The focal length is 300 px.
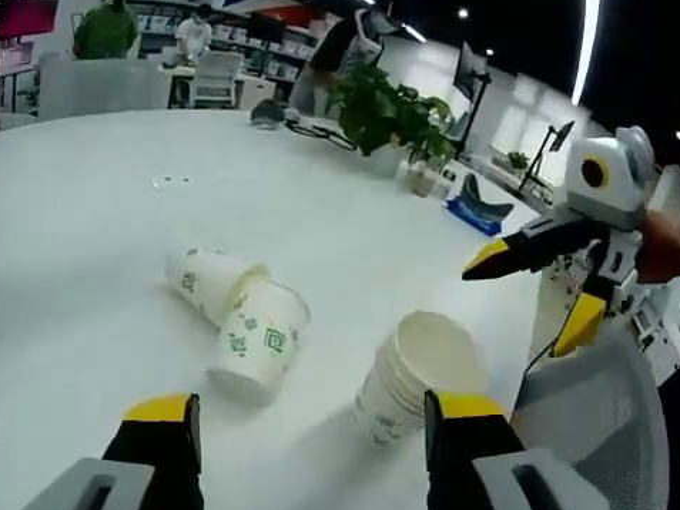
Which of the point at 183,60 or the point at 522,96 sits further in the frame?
the point at 522,96

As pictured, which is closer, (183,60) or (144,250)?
(144,250)

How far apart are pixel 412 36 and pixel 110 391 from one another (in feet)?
22.202

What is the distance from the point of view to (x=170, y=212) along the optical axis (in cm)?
38.0

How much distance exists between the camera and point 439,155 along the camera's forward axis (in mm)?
797

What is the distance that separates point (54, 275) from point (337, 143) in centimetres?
94.5

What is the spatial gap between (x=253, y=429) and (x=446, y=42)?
639.6 cm

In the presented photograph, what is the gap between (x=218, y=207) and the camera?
43.4 cm

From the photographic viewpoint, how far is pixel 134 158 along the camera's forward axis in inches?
18.95

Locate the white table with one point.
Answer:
[32, 269]

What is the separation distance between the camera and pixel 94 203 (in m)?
0.333

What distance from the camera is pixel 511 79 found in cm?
413.8

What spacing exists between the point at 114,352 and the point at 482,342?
442 millimetres

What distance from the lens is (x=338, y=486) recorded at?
18.1cm

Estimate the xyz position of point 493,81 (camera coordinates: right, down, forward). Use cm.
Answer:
(292.4, -314.4, 436.4)

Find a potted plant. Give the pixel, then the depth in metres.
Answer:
(388, 113), 0.703 metres

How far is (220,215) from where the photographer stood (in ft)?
1.369

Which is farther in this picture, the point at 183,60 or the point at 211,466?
the point at 183,60

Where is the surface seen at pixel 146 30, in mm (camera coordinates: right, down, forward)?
(-2637, -3234, 2703)
